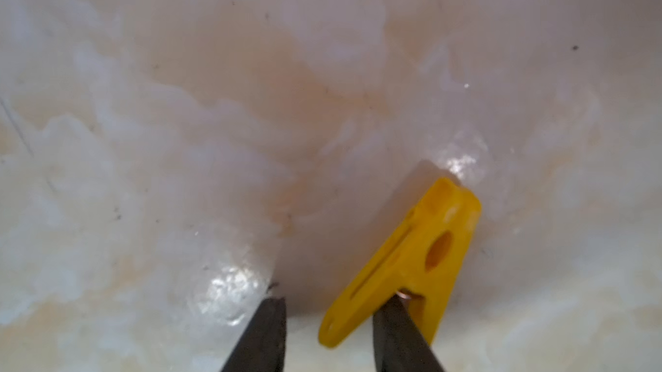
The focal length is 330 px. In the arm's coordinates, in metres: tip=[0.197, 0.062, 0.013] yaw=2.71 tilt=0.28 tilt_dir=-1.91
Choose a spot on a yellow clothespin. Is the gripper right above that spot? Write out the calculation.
Yellow clothespin: pixel (415, 266)
Spot straight below the gripper: (339, 327)
Gap right in the picture ≈ 0.020 m
Gap up in the picture ≈ 0.020 m
Picture right, in the arm's axes = (cos(yaw), sin(yaw)) = (cos(2.71), sin(2.71)) = (-0.908, 0.418)
Picture up, in the arm's axes = (-sin(yaw), cos(yaw)) = (-0.418, -0.908)
Move = gap right · picture right + gap up · picture up = 0.020 · (-0.908, 0.418) + 0.020 · (-0.418, -0.908) = (-0.027, -0.010) m
New position = tip + move = (0.197, 0.062) + (-0.027, -0.010) = (0.170, 0.052) m
Length of the move = √((-0.027)² + (-0.010)²) = 0.029 m
Lined up (within 0.02 m)? 0.029 ≥ 0.02, so no
